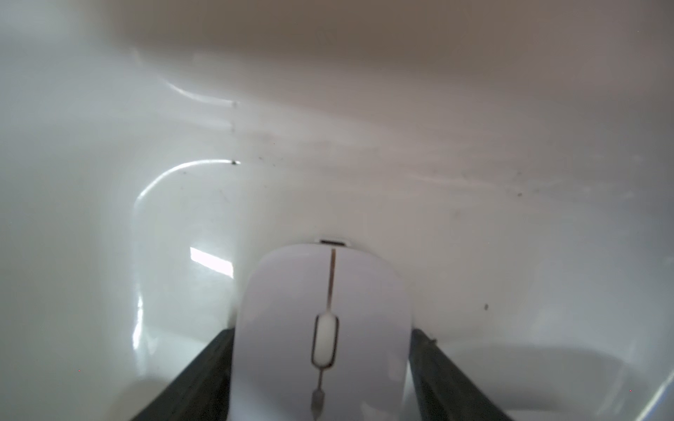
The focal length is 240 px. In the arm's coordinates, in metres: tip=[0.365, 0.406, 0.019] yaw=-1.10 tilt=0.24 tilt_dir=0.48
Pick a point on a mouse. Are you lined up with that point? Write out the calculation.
Mouse: at (328, 284)
Going straight down, the gripper lands at: (325, 341)
Error right in the picture ≈ 0.001 m
Error up in the picture ≈ 0.031 m
Picture right, in the arm's axes = (cos(yaw), sin(yaw)) = (cos(-1.10), sin(-1.10)) = (0.454, -0.891)
Picture up, in the arm's axes = (-sin(yaw), cos(yaw)) = (0.891, 0.454)
Move = error right × picture right + error up × picture up = 0.001 × (0.454, -0.891) + 0.031 × (0.891, 0.454) = (0.028, 0.013) m
New position = tip + move = (0.365, 0.406) + (0.028, 0.013) = (0.393, 0.419) m
Distance to move = √(0.028² + 0.013²) = 0.031 m
Lined up (within 0.02 m)? 0.031 ≥ 0.02, so no
